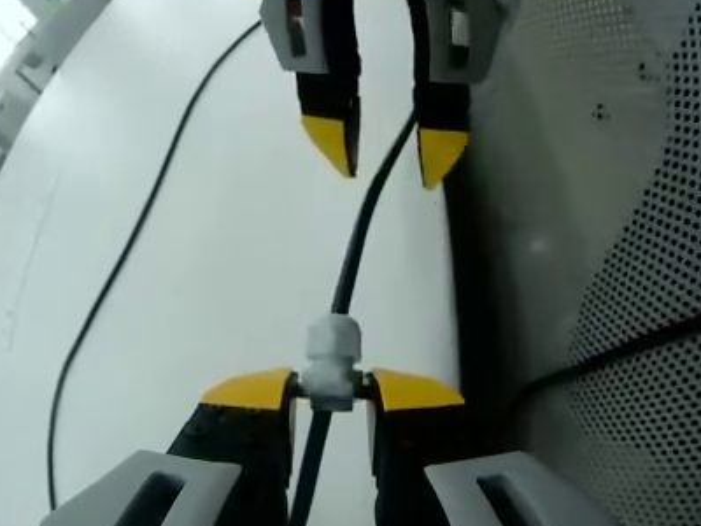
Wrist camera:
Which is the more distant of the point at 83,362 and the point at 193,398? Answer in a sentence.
The point at 83,362 is the farther one.
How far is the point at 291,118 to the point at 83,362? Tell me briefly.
~31.1 centimeters
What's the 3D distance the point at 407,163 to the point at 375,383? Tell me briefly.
About 17.2 centimeters, straight-line.
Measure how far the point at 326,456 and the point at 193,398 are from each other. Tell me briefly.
roughly 10.5 centimeters
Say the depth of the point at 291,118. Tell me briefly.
Roughly 29.9 centimeters from the viewpoint.
